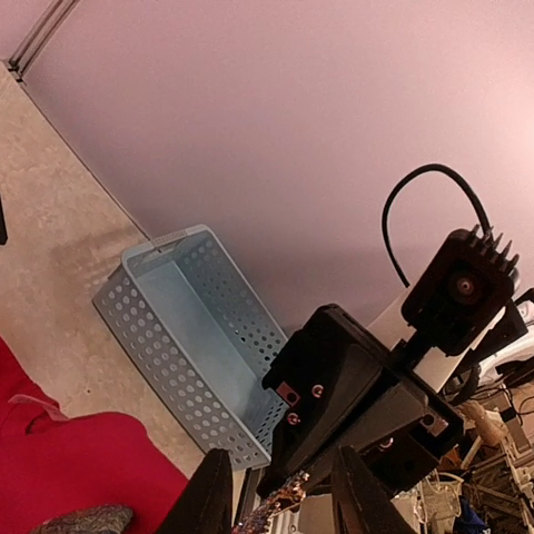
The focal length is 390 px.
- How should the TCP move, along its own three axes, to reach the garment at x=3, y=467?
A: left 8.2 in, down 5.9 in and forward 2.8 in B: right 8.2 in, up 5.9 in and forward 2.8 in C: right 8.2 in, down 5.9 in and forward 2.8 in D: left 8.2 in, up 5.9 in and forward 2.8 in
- A
